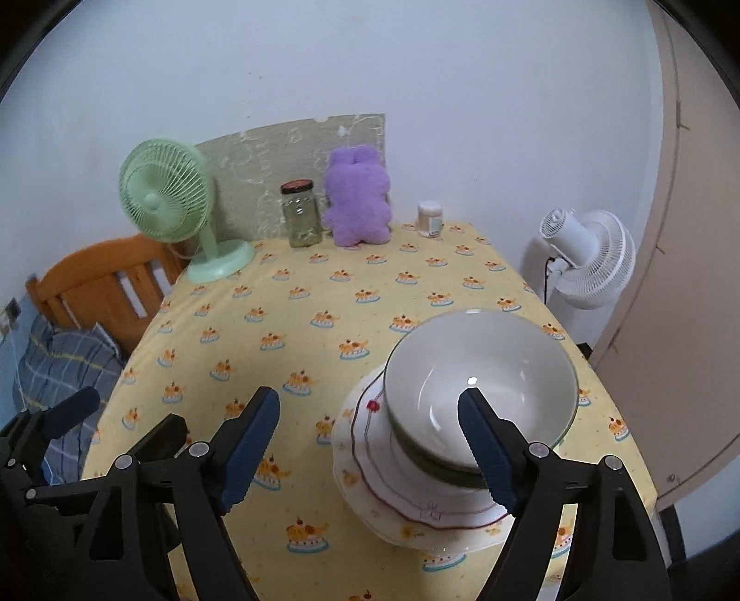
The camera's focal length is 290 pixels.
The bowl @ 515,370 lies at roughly 0.190m from the camera.
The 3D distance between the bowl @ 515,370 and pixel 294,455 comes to 0.218m.
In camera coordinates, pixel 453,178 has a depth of 0.620m.
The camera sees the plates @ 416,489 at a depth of 0.184m.
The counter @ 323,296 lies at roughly 0.460m from the camera.
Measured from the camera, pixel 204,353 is 0.369m away.
